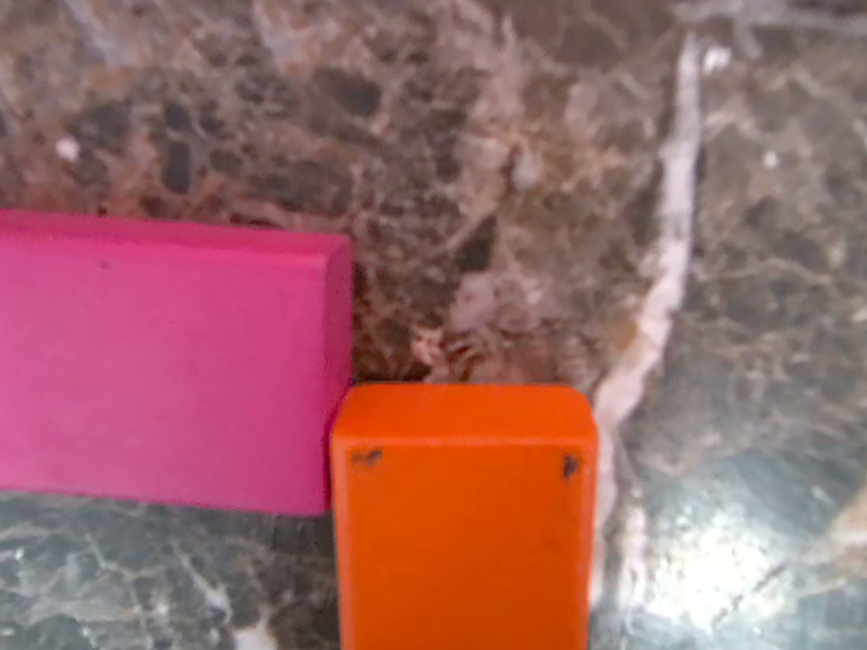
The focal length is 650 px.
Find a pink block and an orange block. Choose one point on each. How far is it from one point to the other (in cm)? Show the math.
Pink block: at (12, 349), depth ≈ 7.0 cm
Orange block: at (461, 469), depth ≈ 7.0 cm
Offset across the image ≈ 5.0 cm
Depth offset = 7.0 - 7.0 = 0.0 cm
Distance = √(offset across the image² + depth offset²) = √(5.0² + 0.0²) = 5.0 cm
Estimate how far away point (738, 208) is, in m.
0.076
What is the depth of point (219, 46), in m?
0.074
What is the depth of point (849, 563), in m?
0.089
